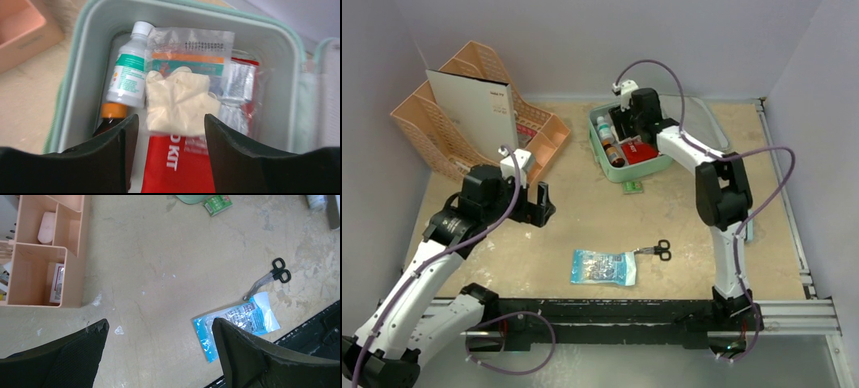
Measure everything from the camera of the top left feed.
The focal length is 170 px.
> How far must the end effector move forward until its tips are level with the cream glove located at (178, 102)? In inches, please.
1.5in
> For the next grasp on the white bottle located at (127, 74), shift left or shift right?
left
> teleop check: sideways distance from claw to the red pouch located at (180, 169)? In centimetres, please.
1.0cm to the right
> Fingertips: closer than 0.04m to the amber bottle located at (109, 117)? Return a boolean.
false
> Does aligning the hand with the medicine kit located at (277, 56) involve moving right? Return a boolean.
true
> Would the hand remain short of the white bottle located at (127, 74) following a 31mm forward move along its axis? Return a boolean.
true
